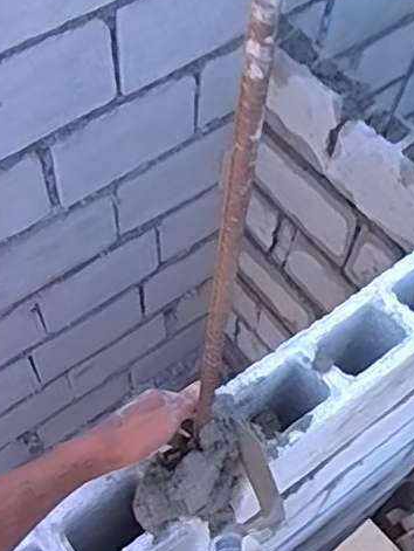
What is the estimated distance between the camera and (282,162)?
1864 mm

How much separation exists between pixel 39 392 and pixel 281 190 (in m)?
0.967

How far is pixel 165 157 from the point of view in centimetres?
179.2

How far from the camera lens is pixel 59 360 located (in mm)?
2091

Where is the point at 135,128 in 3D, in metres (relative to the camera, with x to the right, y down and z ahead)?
(-0.171, -0.337, 1.654)

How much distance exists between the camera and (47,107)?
1.433 m

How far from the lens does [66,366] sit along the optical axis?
6.989 feet

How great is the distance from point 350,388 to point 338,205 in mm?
1172

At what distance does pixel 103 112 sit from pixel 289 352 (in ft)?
3.277

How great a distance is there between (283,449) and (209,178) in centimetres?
137.9

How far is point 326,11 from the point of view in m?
1.856

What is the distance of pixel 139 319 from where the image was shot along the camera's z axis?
7.413 ft

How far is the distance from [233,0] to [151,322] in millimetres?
1086

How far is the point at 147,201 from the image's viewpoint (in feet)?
6.139

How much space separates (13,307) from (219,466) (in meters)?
1.292

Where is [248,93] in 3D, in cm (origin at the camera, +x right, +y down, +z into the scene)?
(1.8, -8.0, 32.1)

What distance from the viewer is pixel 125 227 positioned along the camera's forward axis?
188.3 centimetres

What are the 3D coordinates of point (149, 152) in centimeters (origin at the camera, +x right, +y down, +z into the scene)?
(-14.5, -29.5, 173.5)
